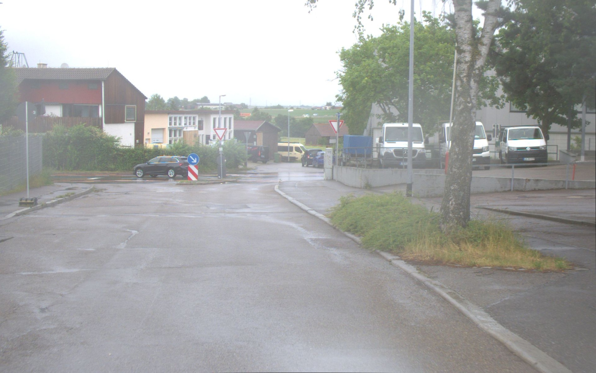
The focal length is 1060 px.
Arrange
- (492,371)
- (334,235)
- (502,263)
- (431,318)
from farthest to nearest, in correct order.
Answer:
(334,235)
(502,263)
(431,318)
(492,371)

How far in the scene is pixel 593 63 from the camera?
16.6 m

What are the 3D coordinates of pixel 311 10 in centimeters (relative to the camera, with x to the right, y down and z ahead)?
(23, -246, 1533)

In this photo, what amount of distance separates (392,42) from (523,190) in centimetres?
2578

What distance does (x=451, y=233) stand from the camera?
50.6 ft

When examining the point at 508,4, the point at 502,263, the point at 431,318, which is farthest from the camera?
the point at 508,4

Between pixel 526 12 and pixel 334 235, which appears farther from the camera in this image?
pixel 334 235

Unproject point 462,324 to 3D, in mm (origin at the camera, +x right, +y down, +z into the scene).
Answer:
(1551, 1305, 9902)

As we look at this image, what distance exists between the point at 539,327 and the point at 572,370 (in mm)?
1777

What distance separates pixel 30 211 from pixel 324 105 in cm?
3065

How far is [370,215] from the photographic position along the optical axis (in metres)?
20.0

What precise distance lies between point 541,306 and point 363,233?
29.9ft

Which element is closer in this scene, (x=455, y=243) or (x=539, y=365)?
(x=539, y=365)

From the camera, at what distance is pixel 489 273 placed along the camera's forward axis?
13.0 m

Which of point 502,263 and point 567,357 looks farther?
point 502,263

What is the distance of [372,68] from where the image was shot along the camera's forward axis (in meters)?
54.5

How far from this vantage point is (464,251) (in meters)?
14.8

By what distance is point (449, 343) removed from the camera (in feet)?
29.1

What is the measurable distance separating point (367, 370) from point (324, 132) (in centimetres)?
4935

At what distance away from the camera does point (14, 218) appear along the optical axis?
2499 centimetres

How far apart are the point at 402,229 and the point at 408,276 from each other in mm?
3130

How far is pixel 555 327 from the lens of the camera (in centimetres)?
930

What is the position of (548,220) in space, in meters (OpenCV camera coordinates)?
(4.87, 0.73, 20.54)
